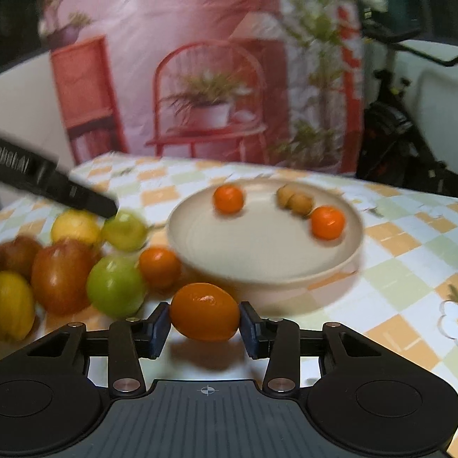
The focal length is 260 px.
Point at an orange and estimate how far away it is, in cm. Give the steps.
Pixel: (203, 312)
Opposite edges: (201, 340), (208, 283)
Size in the image = √((208 − 201)² + (340 − 283)²) = 57 px
Real size ≈ 3.0 cm
Distance from the camera = focal length × real size ÷ size in the image = 260 × 3.0 ÷ 57 = 13.7 cm
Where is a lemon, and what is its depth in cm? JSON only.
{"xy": [6, 302], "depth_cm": 16.0}
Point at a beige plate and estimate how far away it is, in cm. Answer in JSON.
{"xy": [262, 245], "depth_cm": 24.8}
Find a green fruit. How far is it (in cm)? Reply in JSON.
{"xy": [115, 285], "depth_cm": 17.5}
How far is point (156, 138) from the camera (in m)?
0.872
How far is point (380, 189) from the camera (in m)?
0.338
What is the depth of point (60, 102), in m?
0.707
